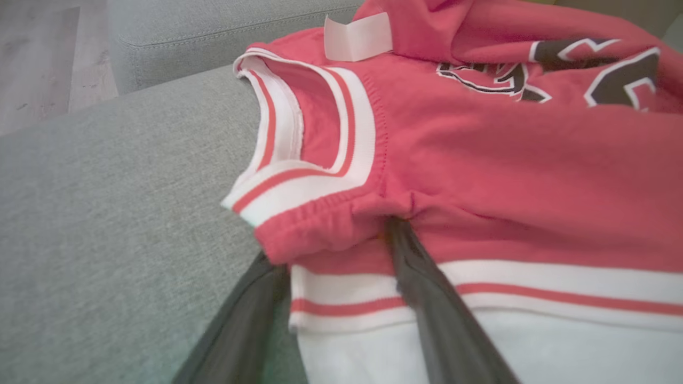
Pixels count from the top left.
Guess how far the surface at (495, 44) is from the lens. 0.161 m, roughly.
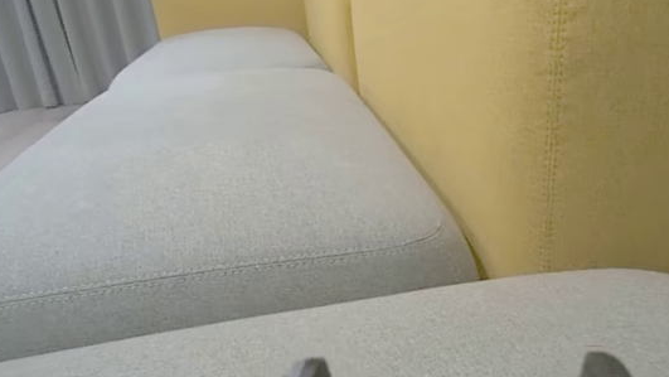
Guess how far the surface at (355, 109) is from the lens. 1.082 m, roughly.
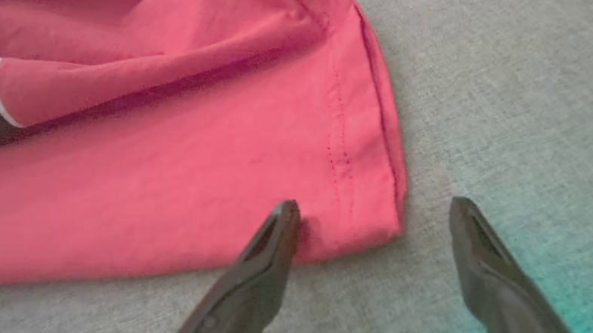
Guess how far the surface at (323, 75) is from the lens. 0.143 m, roughly.
